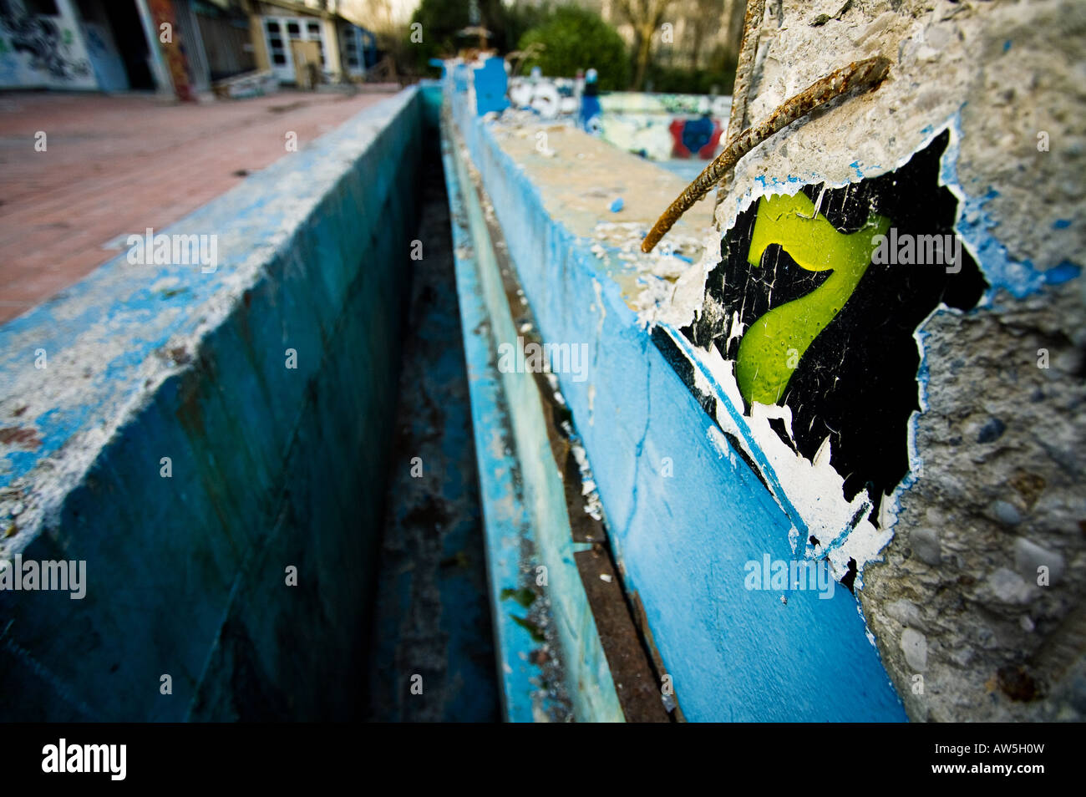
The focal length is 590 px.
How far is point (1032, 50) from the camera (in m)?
0.241
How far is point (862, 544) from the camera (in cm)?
32.5
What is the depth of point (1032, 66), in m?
0.241
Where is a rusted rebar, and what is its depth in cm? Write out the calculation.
Pixel: (769, 127)
Endpoints: (641, 242), (880, 55)
Size in pixels = sqrt((880 - 641)^2 + (242 - 55)^2) = 303 px
Physical size ≈ 18.0 cm
Depth = focal length * physical size / size in pixels = 590 * 18.0 / 303 = 35.0 cm
